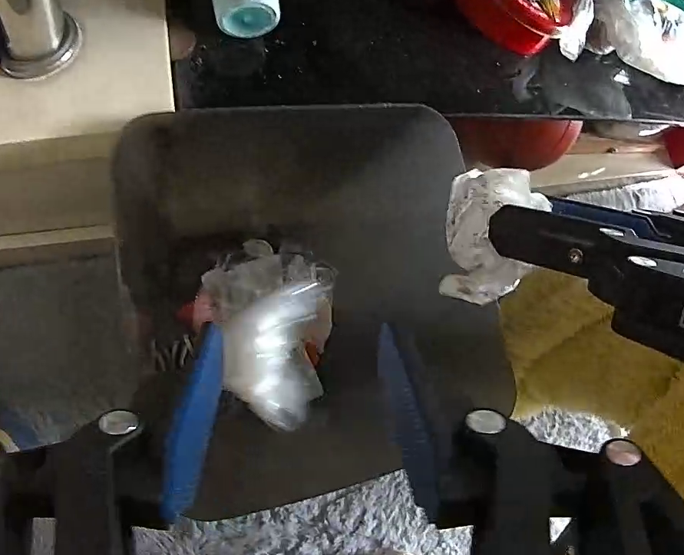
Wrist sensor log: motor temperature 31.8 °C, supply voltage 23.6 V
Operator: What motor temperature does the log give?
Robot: 31.8 °C
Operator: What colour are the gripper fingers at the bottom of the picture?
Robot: They are blue.
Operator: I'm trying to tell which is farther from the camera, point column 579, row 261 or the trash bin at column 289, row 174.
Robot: That's the trash bin at column 289, row 174.
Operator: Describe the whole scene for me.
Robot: A gripper with blue fingers is held over a dark container with rounded corners that has crumpled clear plastic and other bits inside. A second gripper at the right holds a crumpled white item near the container's edge. Around them are a dark countertop with various items on it, a yellow cloth-like surface and a fluffy grey rug.
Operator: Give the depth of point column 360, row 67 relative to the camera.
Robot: I'd estimate 11.3 inches.
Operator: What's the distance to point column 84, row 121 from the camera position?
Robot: Roughly 8.1 inches.
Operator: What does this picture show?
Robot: It shows two robot grippers at a dark open container with plastic scraps in it, one of them holding a crumpled white item.
